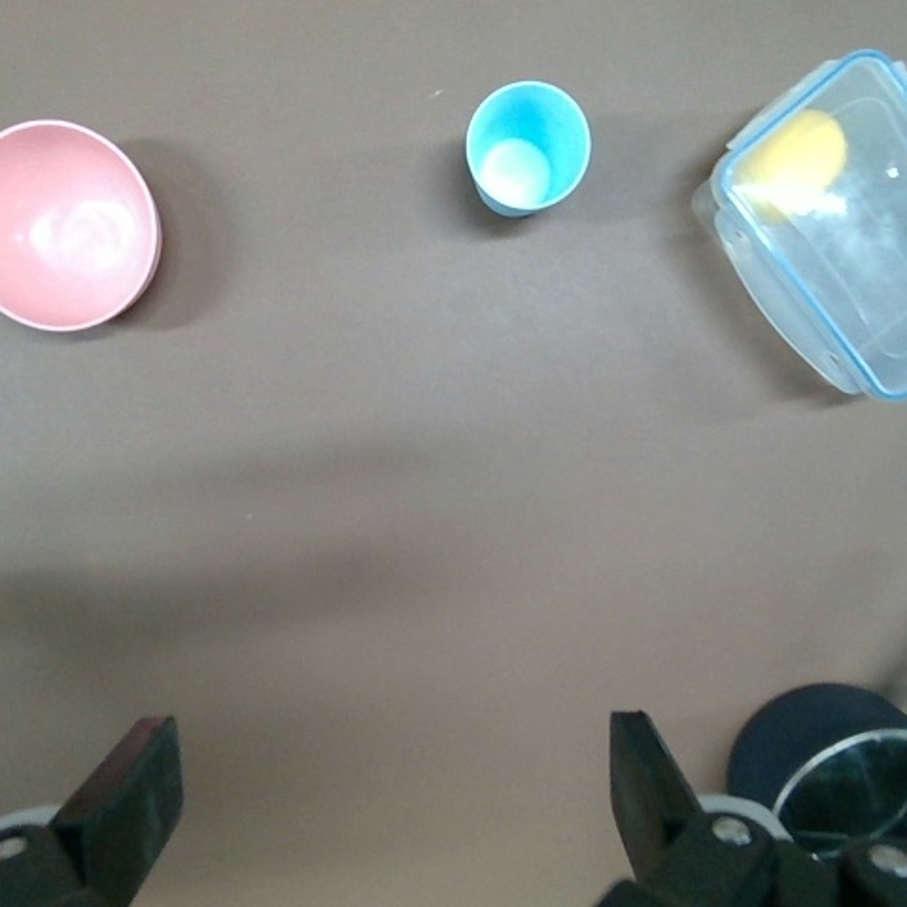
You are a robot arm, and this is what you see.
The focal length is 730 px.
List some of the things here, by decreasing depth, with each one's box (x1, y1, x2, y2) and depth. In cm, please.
1. blue cup: [467, 81, 591, 217]; 51.9 cm
2. yellow lemon: [735, 110, 848, 221]; 47.5 cm

